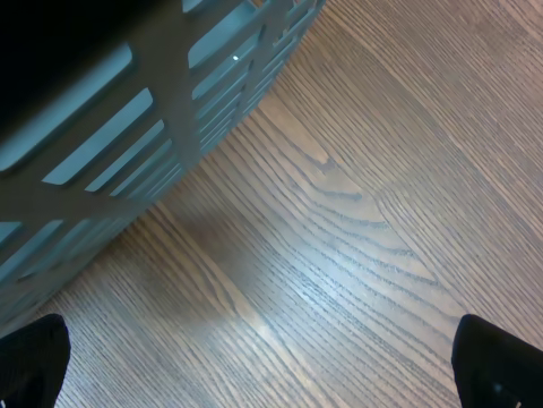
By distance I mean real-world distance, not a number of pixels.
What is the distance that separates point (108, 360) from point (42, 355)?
0.703 feet

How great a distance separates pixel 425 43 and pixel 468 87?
0.053 metres

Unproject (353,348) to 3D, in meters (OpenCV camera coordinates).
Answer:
(0.064, 0.112, 0.289)

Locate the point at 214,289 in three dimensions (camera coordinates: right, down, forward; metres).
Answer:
(-0.043, 0.065, 0.276)

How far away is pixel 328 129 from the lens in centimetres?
29.9

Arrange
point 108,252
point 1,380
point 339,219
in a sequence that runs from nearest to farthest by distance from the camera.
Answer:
point 1,380 → point 108,252 → point 339,219

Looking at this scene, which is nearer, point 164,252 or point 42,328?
point 42,328

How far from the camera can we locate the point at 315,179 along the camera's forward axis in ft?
0.967

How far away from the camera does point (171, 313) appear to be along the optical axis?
270mm

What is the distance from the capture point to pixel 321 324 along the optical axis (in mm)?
286

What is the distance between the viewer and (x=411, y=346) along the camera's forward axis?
29.6 centimetres

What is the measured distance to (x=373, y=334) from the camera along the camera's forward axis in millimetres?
292

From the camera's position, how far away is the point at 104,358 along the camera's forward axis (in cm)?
26.1

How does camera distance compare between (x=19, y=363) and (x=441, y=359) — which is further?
(x=441, y=359)

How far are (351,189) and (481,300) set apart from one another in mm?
142

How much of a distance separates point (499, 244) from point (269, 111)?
0.221m

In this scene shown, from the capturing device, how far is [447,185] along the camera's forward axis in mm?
311

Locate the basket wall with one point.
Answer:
(119, 136)
